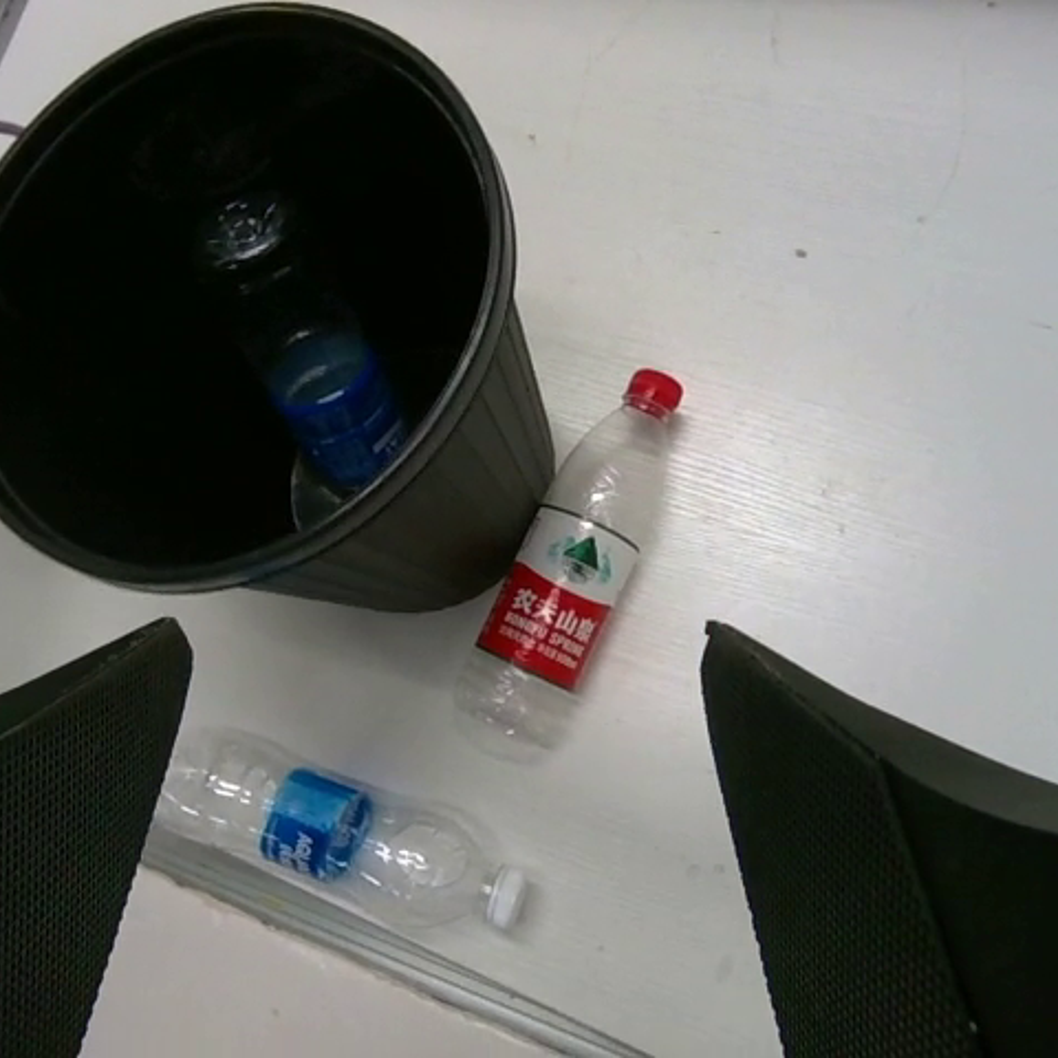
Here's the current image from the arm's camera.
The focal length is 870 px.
Prompt: What would you say the width of the red label is? Answer in a sentence.
Response: I'd estimate 59 mm.

Prompt: How far away from the viewer does the blue-labelled bottle at column 236, row 792 sit? Answer in a sentence.
Response: It's 556 mm away.

Prompt: Find the distance between the red label and the camera. Tell me briefly.
Response: Roughly 471 mm from the viewpoint.

Prompt: Judging from the image, how far is the blue-labelled bottle at column 236, row 792 from the red label at column 545, row 629? Tell me briefly.
Response: Around 240 mm.

